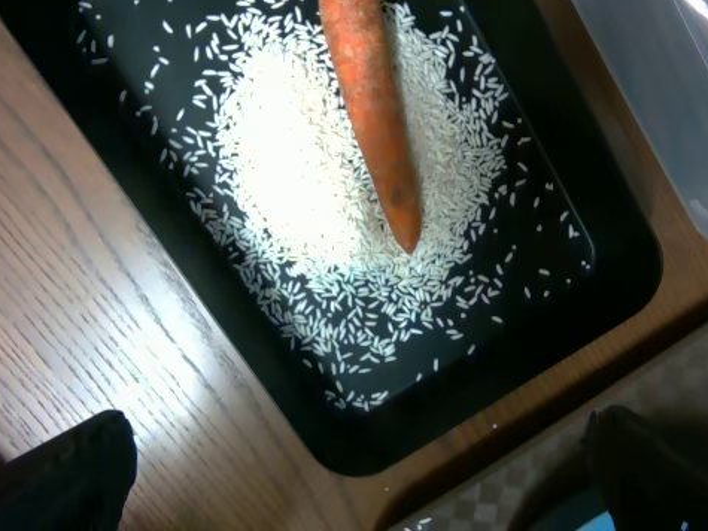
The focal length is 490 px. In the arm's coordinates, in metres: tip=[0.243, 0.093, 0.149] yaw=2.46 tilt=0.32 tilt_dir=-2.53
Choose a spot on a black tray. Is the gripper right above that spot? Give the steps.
Black tray: at (359, 440)
Going straight down, the gripper lands at: (328, 284)
Offset right in the picture ≈ 0.016 m
Offset up in the picture ≈ -0.081 m
Picture right, in the arm's axes = (cos(yaw), sin(yaw)) = (cos(2.46), sin(2.46)) = (-0.777, 0.630)
Picture up, in the arm's axes = (-sin(yaw), cos(yaw)) = (-0.630, -0.777)
Move = offset right * picture right + offset up * picture up = 0.016 * (-0.777, 0.630) + (-0.081) * (-0.630, -0.777) = (0.039, 0.073) m
Target = tip + move = (0.243, 0.093) + (0.039, 0.073) = (0.282, 0.166) m
Distance to move = sqrt(0.039^2 + 0.073^2) = 0.083 m
Lined up (within 0.02 m)? 0.083 >= 0.02, so no
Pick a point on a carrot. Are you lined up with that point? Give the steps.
Carrot: at (352, 18)
Going straight down, the gripper lands at: (328, 284)
Offset right in the picture ≈ 0.008 m
Offset up in the picture ≈ 0.120 m
Picture right, in the arm's axes = (cos(yaw), sin(yaw)) = (cos(2.46), sin(2.46)) = (-0.777, 0.630)
Picture up, in the arm's axes = (-sin(yaw), cos(yaw)) = (-0.630, -0.777)
Move = offset right * picture right + offset up * picture up = 0.008 * (-0.777, 0.630) + 0.120 * (-0.630, -0.777) = (-0.082, -0.088) m
Target = tip + move = (0.243, 0.093) + (-0.082, -0.088) = (0.161, 0.005) m
Distance to move = sqrt((-0.082)^2 + (-0.088)^2) = 0.120 m
Lined up (within 0.02 m)? 0.120 >= 0.02, so no
